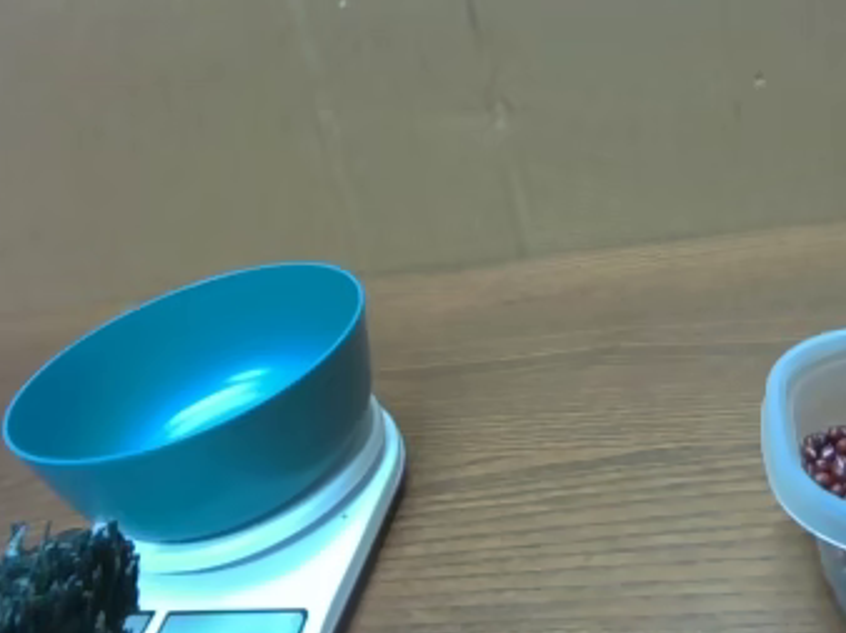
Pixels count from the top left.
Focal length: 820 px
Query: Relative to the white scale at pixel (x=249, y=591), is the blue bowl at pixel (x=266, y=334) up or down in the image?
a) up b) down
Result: a
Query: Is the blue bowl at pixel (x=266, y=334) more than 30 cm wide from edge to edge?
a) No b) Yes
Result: a
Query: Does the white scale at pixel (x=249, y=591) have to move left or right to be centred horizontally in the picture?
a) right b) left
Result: a
